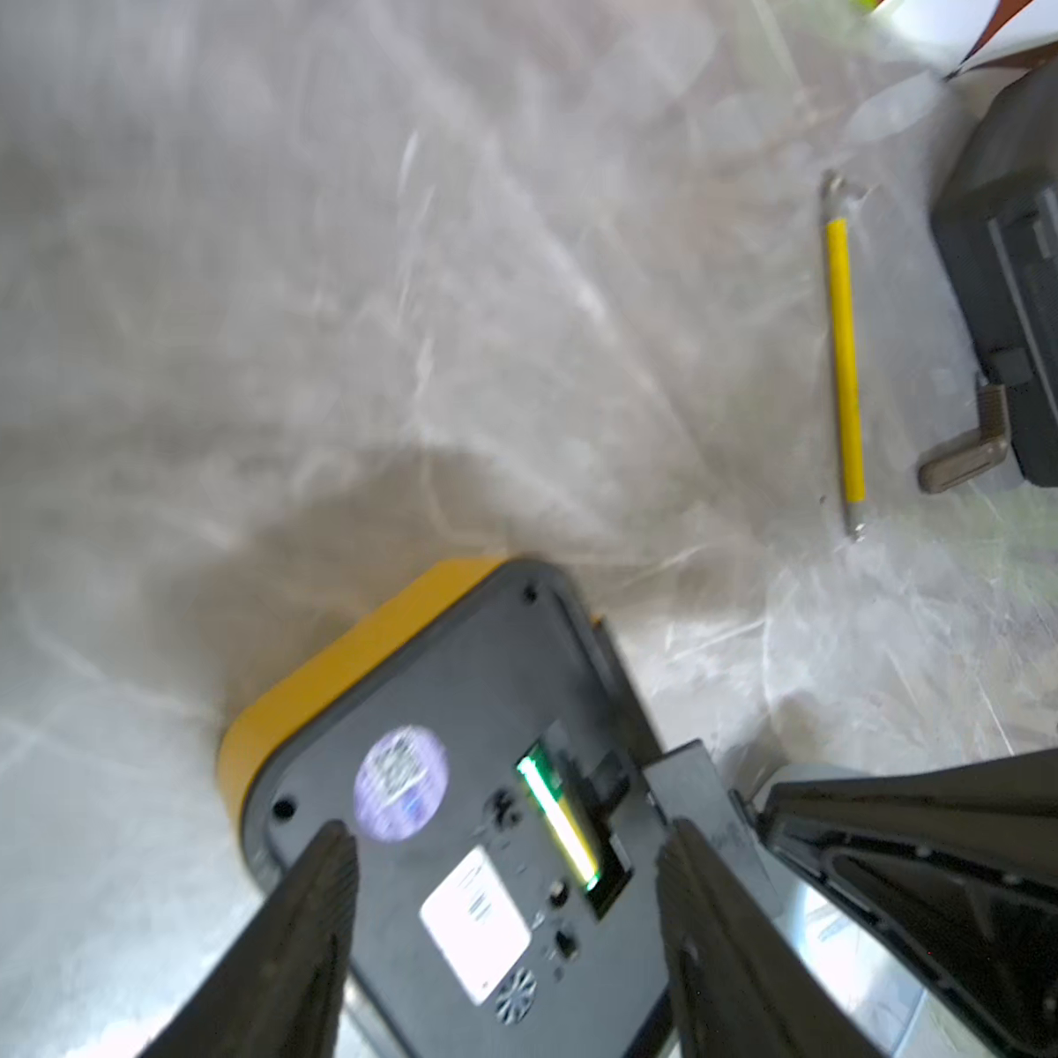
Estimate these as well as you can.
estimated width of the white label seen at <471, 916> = 2.1 centimeters
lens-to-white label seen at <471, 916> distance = 14.8 centimeters
